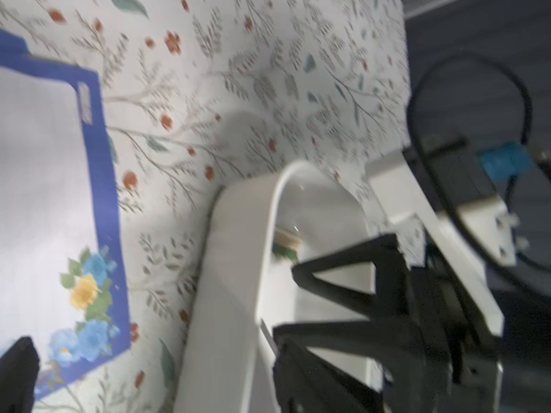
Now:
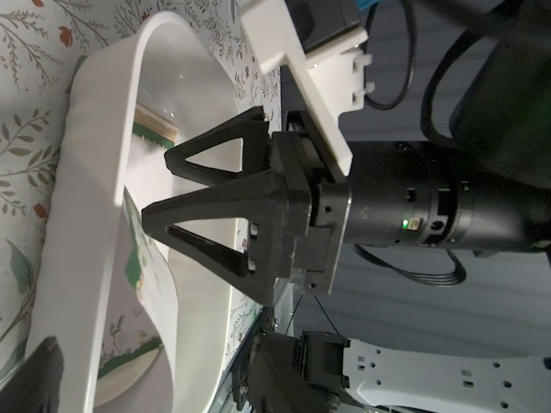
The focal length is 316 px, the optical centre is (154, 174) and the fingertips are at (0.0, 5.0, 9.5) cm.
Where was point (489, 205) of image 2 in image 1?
out of view
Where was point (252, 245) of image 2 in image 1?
[388, 390]
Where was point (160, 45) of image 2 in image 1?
[291, 181]
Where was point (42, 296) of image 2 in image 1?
[184, 393]
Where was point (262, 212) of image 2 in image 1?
[396, 361]
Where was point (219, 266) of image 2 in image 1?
[353, 400]
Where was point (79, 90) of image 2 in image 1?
[220, 217]
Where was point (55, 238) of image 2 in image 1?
[196, 342]
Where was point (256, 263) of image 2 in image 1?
[393, 409]
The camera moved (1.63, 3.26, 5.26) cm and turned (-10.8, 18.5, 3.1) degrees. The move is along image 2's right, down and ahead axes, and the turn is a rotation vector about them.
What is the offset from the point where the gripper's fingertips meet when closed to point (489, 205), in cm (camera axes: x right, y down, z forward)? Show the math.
Same point in image 1: out of view, so can't triangulate
Depth ≈ 15.1 cm
Right of the camera = (x − centre x) × depth ÷ focal length = (489 − 154) × 15.1 ÷ 316 = 16.0 cm
Down from the camera = (y − centre y) × depth ÷ focal length = (205 − 174) × 15.1 ÷ 316 = 1.5 cm
From the fingertips = (right, down, depth) − fingertips = (16.0, 1.5, 15.1) − (0.0, 5.0, 9.5) = (16.0, -3.5, 5.6) cm
Between the fingers? no
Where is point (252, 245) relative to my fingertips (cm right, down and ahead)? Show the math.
Same point in image 1: (388, 390)
Lens distortion: small, but non-square pixels can throw off triangulation
Depth ≈ 15.9 cm
Right of the camera ≈ 5.0 cm
Down from the camera ≈ 3.3 cm
From the fingertips = (right, down, depth) − fingertips = (5.0, 3.3, 15.9) − (0.0, 5.0, 9.5) = (5.0, -1.7, 6.4) cm
Between the fingers? no
